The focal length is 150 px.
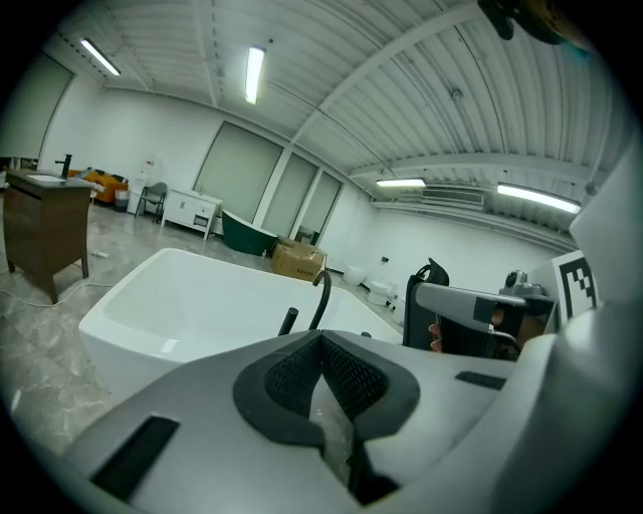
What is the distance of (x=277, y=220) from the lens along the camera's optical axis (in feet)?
12.55

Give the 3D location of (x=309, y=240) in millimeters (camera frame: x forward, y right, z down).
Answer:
(4378, -328, -465)

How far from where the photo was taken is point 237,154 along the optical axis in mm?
2922

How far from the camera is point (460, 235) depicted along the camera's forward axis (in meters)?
2.63

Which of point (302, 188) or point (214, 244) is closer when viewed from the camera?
point (214, 244)

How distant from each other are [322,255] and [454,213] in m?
2.95

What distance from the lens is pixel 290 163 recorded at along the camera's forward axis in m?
3.50

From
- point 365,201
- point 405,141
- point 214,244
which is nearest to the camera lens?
point 405,141

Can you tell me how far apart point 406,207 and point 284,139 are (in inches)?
141.54

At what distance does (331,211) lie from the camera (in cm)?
431.4

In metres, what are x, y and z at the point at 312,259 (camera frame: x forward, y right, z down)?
(2.742, -0.150, 0.058)

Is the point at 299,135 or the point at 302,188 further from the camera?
the point at 302,188

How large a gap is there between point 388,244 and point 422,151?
264.4 centimetres

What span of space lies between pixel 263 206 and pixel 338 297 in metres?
3.10

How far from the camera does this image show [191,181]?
2.63 meters

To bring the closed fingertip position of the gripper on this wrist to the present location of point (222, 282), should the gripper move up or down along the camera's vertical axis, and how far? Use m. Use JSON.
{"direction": "down", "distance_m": 0.118}

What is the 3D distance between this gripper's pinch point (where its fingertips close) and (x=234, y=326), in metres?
1.07

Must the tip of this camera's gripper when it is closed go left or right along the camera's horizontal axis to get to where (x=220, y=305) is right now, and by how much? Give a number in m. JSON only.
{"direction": "left", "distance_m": 0.664}

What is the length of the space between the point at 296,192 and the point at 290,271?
7.545 ft

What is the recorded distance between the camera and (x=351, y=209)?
4.47 m

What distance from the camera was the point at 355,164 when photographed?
355.2 centimetres

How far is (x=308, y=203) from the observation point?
12.982 ft

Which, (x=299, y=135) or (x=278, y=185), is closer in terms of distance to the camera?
(x=299, y=135)

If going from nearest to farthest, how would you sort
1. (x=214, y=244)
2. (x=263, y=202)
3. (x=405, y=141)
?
(x=405, y=141) → (x=214, y=244) → (x=263, y=202)

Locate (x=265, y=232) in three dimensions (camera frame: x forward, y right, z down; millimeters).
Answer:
(3176, -1209, -524)

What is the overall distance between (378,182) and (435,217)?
1646mm

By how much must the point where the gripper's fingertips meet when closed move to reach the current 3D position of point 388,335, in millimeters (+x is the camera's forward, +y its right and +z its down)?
(862, 476, 522)
